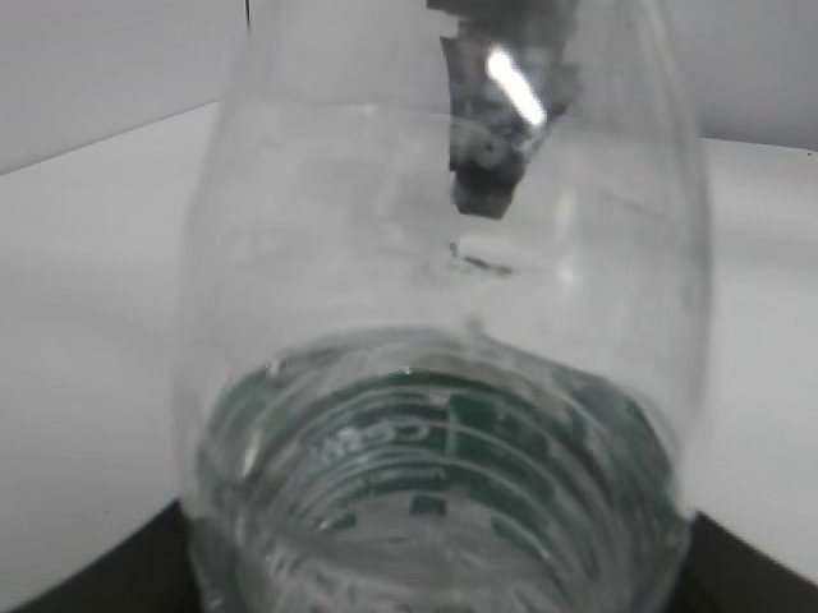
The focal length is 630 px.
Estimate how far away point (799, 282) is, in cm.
33.0
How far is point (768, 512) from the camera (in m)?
0.197
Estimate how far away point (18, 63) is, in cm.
41.8
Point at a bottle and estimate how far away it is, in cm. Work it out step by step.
Pixel: (444, 305)
Edge pixels: (180, 306), (708, 306)
Size in pixels = 708 - 180 = 528 px
Physical size ≈ 25.2 cm
Depth = focal length · physical size / size in pixels = 630 · 25.2 / 528 = 30.1 cm
